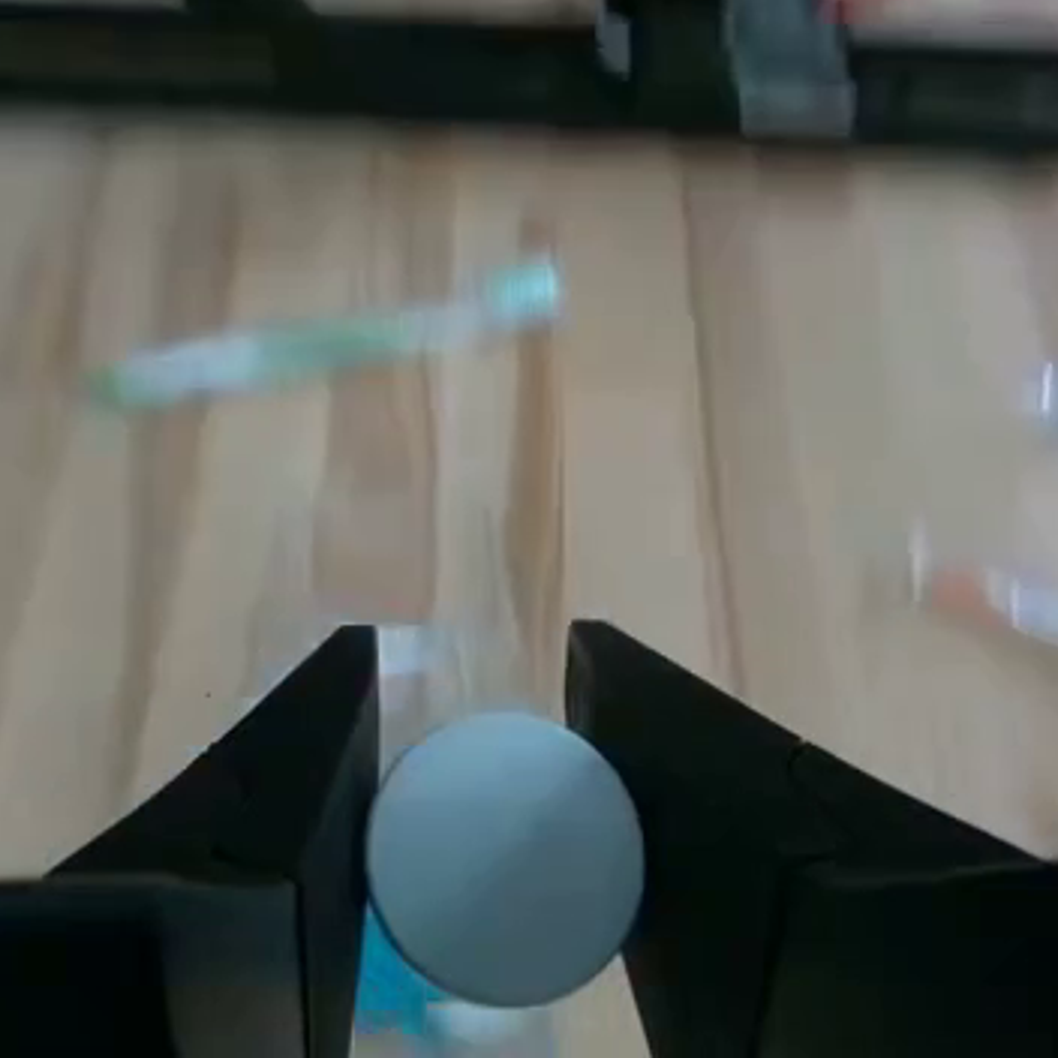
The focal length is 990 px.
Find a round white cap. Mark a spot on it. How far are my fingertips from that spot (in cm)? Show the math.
Where the fingertips would meet: pixel (491, 679), depth ≈ 10.9 cm
Round white cap: pixel (500, 852), depth ≈ 7.7 cm
Ahead = object depth − fingertip depth = 7.7 − 10.9 = -3.2 cm
Right of the fingertips ≈ -0.2 cm
Down from the fingertips ≈ 0.8 cm
Straight-line distance = √(ahead² + right² + down²) = √((-3.2)² + (-0.2)² + 0.8²) = 3.3 cm
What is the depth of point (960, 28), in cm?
45.9
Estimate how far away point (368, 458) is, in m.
0.354
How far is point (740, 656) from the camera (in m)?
0.316
